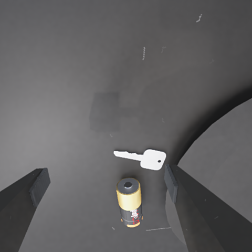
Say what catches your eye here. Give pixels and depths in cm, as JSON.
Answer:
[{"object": "battery", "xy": [130, 201], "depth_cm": 17.5}, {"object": "plate", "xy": [247, 163], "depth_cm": 18.9}, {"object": "key", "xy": [146, 157], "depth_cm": 18.0}]

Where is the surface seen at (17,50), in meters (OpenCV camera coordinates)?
(-0.088, -0.061, 0.135)

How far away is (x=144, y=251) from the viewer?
25.6cm

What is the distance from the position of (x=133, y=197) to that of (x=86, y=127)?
8.6cm

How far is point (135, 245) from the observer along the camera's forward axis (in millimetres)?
249

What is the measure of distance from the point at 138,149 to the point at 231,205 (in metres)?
0.148

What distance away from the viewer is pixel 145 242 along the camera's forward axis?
0.811 feet

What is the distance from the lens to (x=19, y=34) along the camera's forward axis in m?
0.130

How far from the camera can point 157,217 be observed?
22.5cm

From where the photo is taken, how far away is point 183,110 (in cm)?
16.3

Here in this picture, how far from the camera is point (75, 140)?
0.171 metres

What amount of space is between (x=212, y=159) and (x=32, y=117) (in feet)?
0.605

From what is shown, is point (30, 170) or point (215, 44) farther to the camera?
point (30, 170)

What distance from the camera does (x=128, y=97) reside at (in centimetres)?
15.5

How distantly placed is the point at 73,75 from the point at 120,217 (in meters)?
0.185

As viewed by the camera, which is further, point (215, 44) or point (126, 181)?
point (126, 181)

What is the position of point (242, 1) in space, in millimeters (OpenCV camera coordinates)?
(88, -94, 128)
